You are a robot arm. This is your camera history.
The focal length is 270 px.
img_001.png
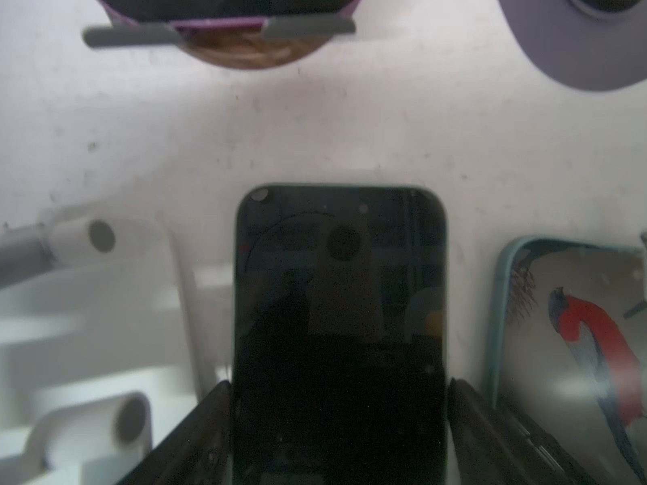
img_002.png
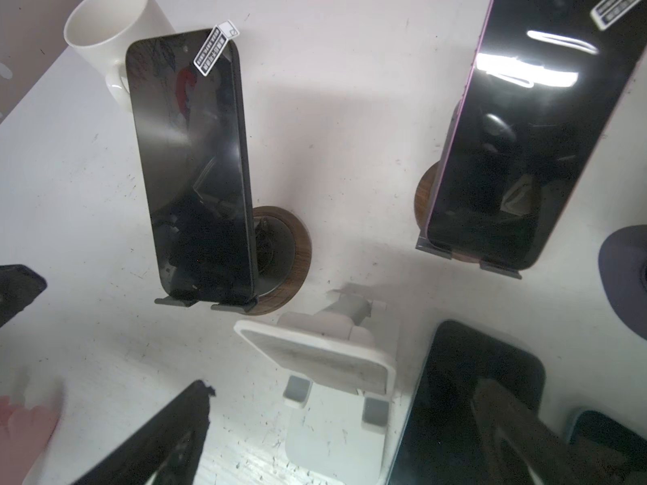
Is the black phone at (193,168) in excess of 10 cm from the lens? yep
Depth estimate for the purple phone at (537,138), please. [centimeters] 13.8 cm
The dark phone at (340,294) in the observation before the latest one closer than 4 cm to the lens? nope
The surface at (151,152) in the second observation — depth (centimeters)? 17.5 cm
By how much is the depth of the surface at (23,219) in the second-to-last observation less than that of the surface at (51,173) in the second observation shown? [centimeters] 25.4 cm
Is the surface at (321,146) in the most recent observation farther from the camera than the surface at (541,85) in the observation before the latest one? yep
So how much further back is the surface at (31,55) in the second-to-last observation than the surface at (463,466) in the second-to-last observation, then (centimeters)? 2.7 cm
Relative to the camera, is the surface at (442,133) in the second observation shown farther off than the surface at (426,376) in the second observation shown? yep
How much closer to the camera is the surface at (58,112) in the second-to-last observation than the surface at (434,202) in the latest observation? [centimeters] 6.8 cm
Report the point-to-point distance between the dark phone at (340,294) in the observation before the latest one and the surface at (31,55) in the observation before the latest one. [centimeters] 14.0 cm
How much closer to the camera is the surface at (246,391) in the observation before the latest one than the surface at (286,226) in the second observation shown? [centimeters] 15.8 cm
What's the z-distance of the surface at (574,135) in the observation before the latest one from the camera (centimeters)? 9.3 cm
